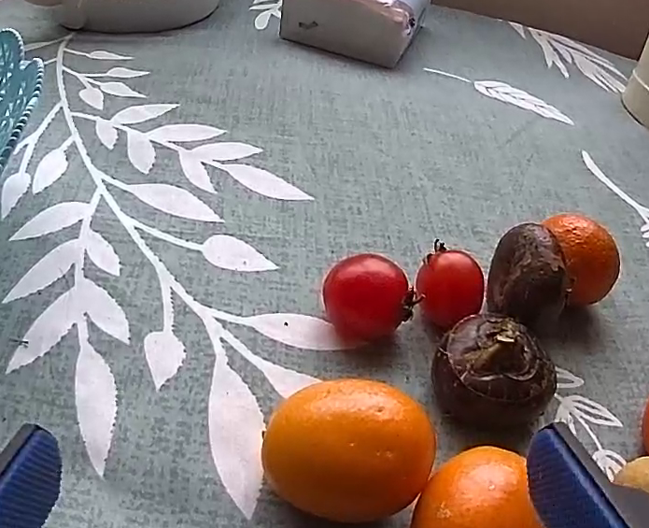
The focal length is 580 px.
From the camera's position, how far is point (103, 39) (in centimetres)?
37.3

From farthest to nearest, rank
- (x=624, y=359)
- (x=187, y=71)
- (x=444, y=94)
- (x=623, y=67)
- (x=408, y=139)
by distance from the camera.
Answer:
(x=623, y=67) → (x=444, y=94) → (x=187, y=71) → (x=408, y=139) → (x=624, y=359)

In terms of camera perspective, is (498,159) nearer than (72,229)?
No

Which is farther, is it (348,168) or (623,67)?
(623,67)

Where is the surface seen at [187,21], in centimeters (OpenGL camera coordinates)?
(-10.6, 19.1, -41.7)

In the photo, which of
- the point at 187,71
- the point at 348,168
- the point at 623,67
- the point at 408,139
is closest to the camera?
the point at 348,168

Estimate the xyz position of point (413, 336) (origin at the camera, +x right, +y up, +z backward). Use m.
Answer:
(0.032, -0.026, -0.204)

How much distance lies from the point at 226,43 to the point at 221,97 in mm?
96

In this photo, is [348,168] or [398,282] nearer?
[398,282]

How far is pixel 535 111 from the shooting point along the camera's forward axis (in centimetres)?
37.2

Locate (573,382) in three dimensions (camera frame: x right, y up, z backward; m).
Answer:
(0.093, -0.044, -0.197)

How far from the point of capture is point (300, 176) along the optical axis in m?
0.267

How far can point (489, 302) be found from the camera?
216 mm

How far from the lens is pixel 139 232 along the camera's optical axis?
22.2 centimetres

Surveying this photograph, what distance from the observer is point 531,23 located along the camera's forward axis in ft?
2.031

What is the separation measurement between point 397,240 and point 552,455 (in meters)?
0.149

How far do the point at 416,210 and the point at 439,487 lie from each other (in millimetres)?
152

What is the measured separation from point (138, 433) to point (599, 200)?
0.882 feet

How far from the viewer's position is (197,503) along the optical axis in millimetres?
143

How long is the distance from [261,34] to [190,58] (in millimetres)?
83

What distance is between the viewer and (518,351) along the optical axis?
0.561 ft

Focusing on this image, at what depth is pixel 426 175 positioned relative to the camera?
285 millimetres

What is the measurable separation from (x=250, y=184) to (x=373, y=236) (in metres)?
0.060
